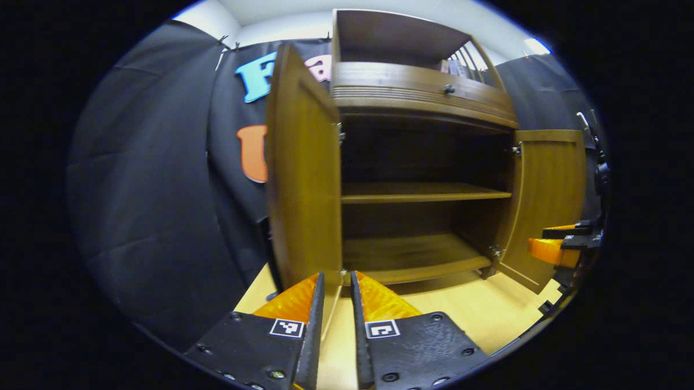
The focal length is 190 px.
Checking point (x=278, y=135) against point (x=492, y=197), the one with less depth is point (x=278, y=135).
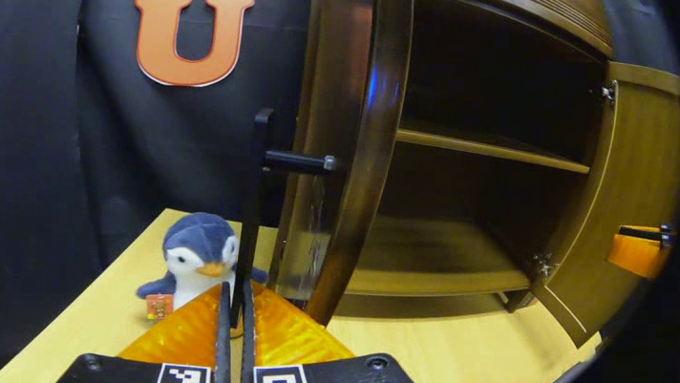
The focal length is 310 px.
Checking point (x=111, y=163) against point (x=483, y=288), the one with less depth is point (x=483, y=288).
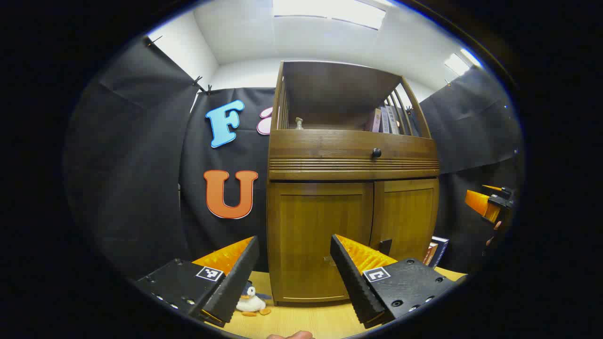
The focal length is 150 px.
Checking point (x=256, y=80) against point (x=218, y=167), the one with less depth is point (x=218, y=167).
